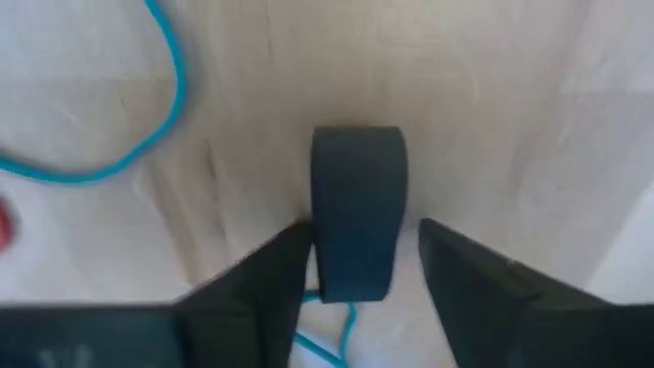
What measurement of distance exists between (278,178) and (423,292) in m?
0.065

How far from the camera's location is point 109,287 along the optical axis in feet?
0.298

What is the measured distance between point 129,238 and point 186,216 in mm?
15

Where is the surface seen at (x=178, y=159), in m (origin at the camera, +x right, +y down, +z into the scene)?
(-0.034, -0.005, 0.075)

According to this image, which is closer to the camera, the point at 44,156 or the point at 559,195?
the point at 44,156

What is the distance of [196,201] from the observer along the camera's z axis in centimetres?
8.2

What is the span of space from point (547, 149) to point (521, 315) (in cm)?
4.6

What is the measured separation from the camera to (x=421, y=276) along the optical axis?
106 mm

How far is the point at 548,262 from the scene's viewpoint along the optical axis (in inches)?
4.28

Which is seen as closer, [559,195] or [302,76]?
[302,76]

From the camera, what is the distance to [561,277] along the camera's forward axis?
0.114 metres

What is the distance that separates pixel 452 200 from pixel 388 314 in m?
0.049

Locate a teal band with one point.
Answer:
[154,139]

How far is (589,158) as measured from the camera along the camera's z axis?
87 mm

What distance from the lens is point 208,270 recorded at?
9.5cm

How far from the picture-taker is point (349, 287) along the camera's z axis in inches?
3.39

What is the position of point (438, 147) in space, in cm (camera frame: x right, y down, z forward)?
(2.7, -0.9, 8.1)

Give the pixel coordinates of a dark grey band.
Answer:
(356, 209)
